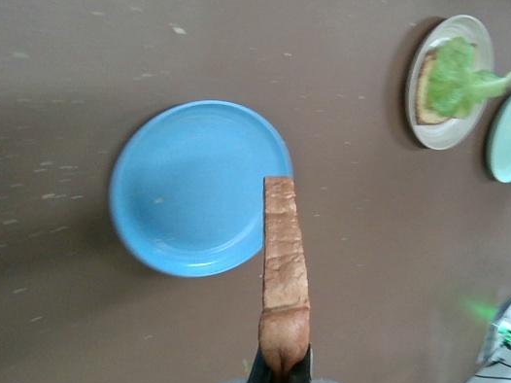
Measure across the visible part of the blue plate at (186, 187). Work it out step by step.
Physical size ≈ 19.4 cm
Edge pixels: (160, 270), (232, 103)
Size in the image = √((232 - 160)² + (270 - 103)²) = 182 px
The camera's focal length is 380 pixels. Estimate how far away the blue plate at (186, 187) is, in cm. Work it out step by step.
Depth = focal length × physical size / size in the image = 380 × 19.4 / 182 = 40.5 cm
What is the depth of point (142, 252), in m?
0.388
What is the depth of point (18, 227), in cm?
33.3
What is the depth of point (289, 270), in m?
0.146
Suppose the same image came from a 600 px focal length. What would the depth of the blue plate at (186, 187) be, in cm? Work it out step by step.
Depth = focal length × physical size / size in the image = 600 × 19.4 / 182 = 64.0 cm
